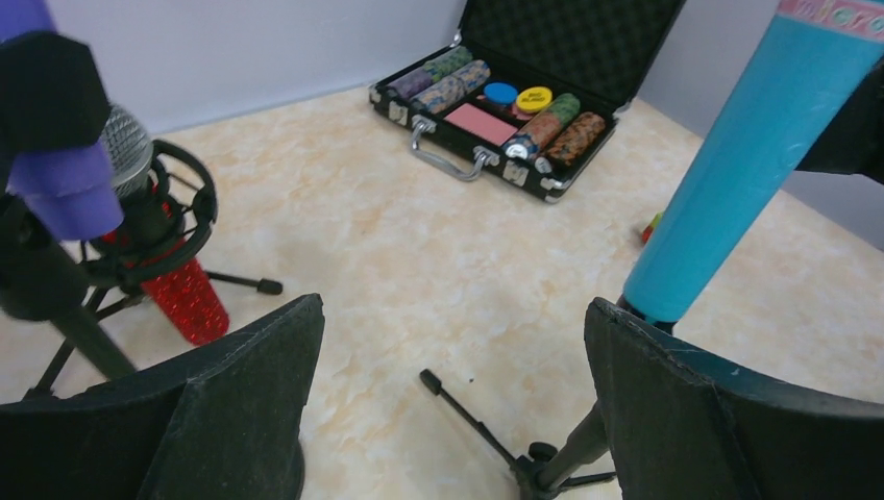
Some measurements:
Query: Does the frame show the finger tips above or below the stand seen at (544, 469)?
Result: above
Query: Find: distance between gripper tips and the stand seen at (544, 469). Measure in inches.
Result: 8.2in
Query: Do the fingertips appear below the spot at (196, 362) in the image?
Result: no
